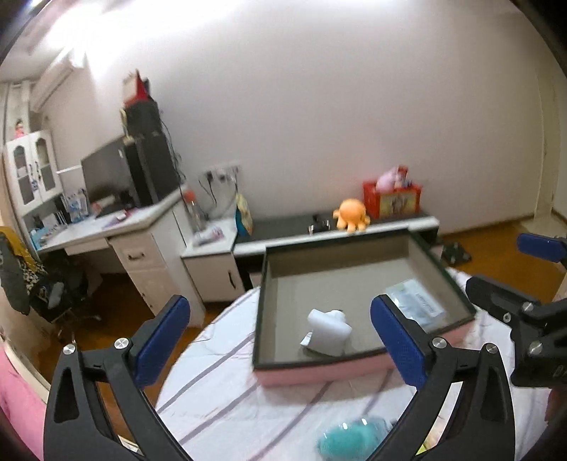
depth check: the spot at 400,96 vs the round desk located at 226,396, which is farther
the spot at 400,96
depth check: the orange plush octopus located at 350,215 vs the white plug-in adapter located at 327,335, which is farther
the orange plush octopus
depth check: the shallow box located at 320,376 vs the spot at 254,226, which is farther
the spot at 254,226
depth check: the spot at 352,229 vs the spot at 316,371, which is farther
the spot at 352,229
